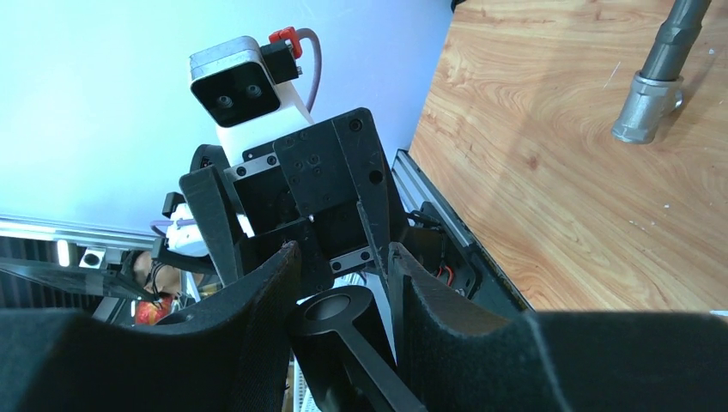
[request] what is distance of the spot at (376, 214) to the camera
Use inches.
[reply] 7.5
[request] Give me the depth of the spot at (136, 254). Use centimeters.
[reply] 78.0
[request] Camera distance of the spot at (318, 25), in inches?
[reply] 25.3
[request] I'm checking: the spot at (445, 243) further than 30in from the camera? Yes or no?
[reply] No
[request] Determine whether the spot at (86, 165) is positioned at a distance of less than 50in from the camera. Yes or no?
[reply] Yes
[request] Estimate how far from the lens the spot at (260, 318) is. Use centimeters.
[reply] 8.5
